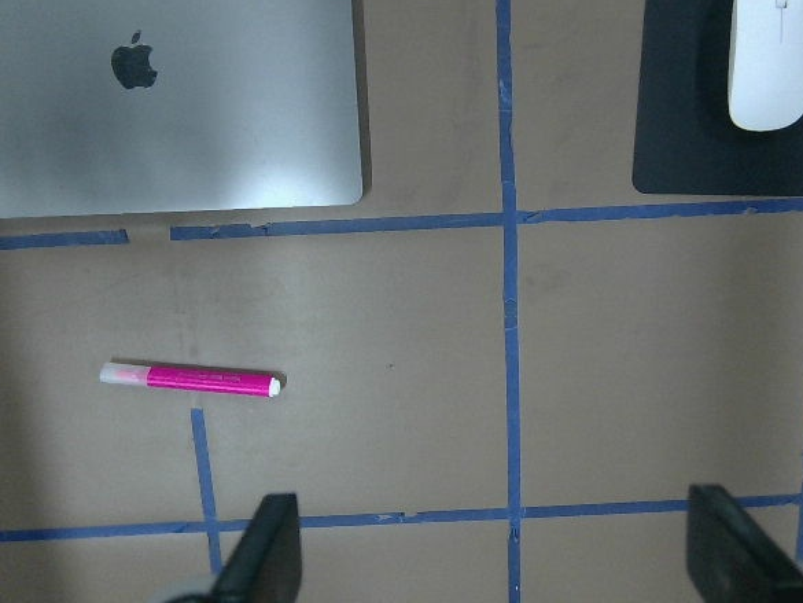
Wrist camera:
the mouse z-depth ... 0.421 m
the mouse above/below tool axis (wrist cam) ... 0.205 m up
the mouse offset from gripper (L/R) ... 0.208 m right
